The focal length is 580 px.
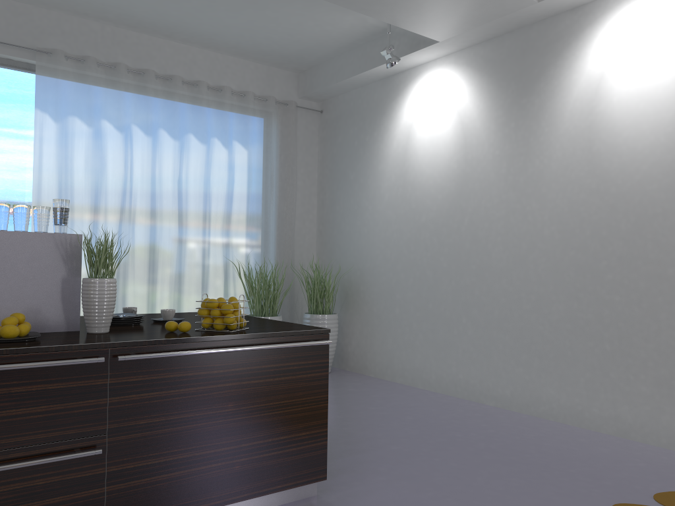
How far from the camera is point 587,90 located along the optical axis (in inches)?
174

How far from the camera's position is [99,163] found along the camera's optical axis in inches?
220

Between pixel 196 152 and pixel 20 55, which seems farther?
pixel 196 152

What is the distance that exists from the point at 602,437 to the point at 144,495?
10.5ft

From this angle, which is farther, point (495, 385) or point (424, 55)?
point (424, 55)

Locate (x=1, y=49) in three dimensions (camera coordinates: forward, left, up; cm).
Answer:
(517, 297, 180)

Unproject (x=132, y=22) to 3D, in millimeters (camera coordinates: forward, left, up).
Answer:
(5639, 1981, 2229)

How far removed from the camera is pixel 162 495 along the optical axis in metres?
2.45

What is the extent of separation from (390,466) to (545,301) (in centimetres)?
200

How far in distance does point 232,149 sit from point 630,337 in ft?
14.3

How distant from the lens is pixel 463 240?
5.33 meters

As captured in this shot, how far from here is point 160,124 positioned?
236 inches

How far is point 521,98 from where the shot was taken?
16.0ft

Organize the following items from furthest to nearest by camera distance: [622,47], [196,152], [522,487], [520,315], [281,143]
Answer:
[281,143], [196,152], [520,315], [622,47], [522,487]

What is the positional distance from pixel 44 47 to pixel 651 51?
507 cm

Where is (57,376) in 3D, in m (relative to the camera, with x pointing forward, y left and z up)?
(2.21, 1.06, -0.47)

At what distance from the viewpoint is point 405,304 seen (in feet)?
19.4

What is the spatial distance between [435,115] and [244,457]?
13.1 feet

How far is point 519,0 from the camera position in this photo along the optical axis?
439cm

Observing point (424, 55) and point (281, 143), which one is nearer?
point (424, 55)

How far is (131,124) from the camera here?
19.0 ft

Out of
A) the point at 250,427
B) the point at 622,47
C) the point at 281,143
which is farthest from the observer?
the point at 281,143

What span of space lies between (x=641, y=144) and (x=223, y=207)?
404 cm
